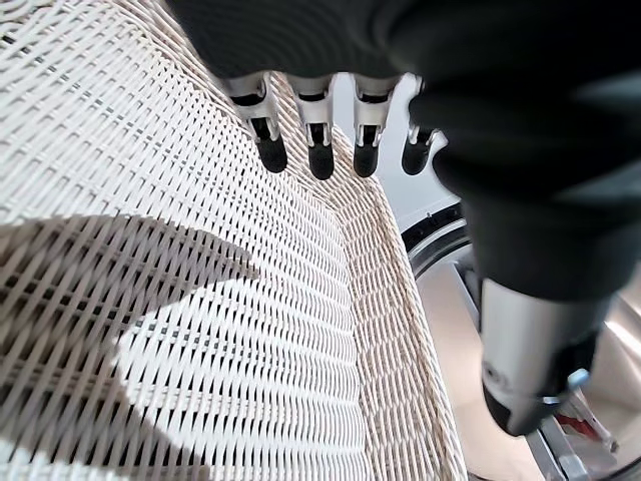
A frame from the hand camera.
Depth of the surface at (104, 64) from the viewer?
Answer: Approximately 177 mm.
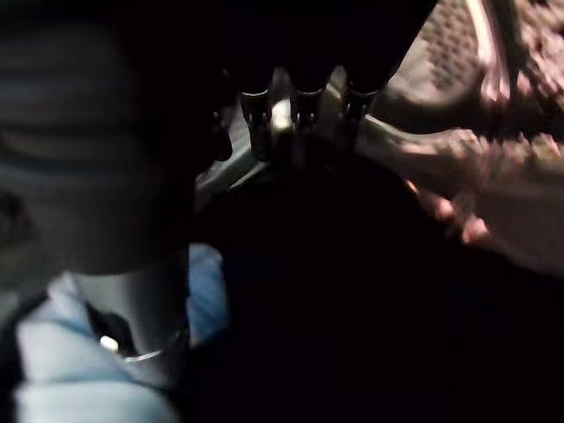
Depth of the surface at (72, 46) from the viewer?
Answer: Approximately 36 mm.
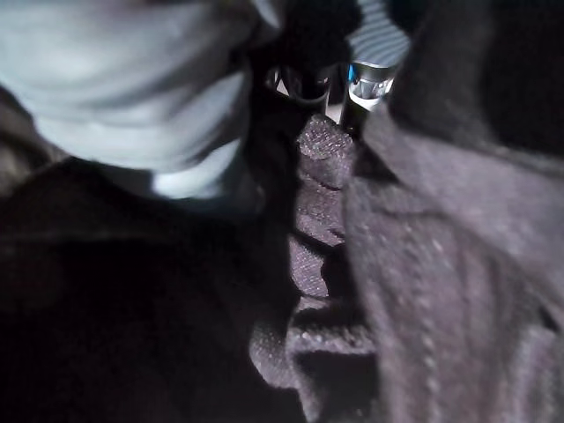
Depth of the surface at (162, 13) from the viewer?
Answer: Approximately 64 mm.
